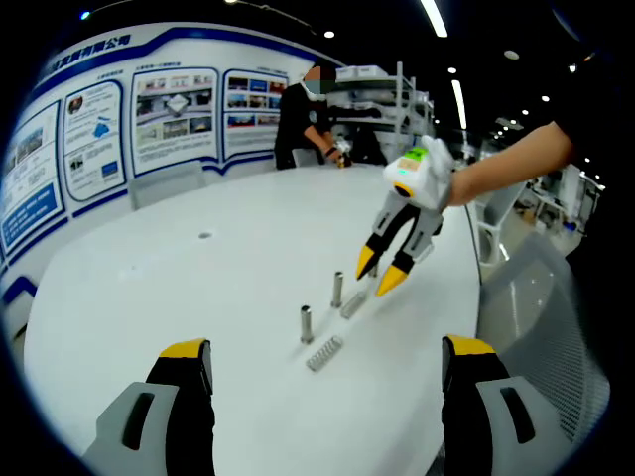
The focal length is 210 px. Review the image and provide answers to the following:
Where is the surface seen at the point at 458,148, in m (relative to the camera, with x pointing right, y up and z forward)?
(3.142, 2.190, 3.754)

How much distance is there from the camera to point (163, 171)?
763mm

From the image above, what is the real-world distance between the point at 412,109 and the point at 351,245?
2797 mm

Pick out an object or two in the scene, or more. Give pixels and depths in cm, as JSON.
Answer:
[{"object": "pin", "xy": [307, 325], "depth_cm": 22.6}, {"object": "table", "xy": [288, 213], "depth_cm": 62.7}]

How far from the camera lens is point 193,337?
0.226m

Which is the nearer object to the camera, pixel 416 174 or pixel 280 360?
pixel 416 174

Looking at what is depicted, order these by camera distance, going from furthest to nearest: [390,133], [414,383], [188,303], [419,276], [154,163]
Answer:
[390,133], [154,163], [419,276], [188,303], [414,383]

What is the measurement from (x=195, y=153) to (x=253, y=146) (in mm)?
736

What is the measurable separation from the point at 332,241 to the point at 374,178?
2.893 ft

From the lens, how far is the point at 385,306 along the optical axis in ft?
0.991

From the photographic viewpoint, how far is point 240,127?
79.28 inches

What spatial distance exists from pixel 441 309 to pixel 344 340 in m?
0.170

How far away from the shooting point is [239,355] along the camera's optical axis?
217 millimetres

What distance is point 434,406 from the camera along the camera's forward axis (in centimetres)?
15.6

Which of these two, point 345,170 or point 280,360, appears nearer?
point 280,360

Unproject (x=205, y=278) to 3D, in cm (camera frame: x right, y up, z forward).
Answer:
(-21.5, -6.5, 34.0)

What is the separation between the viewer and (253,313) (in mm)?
281

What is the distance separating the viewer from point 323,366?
0.215 meters
